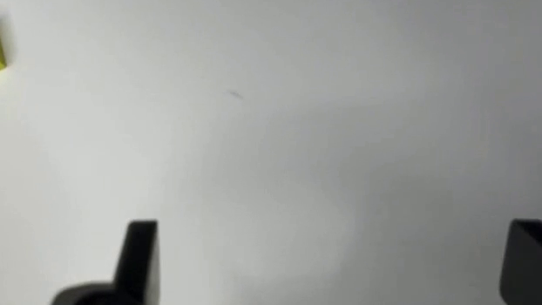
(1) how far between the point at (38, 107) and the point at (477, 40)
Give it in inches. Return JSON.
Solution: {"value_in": 7.4}
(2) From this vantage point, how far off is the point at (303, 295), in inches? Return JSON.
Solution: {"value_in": 9.2}
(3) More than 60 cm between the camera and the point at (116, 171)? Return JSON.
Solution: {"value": false}
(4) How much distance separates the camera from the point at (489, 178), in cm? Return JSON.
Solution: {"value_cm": 24.1}
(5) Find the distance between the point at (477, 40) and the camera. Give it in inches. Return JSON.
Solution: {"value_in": 10.3}
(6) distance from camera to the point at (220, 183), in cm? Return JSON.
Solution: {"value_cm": 25.5}
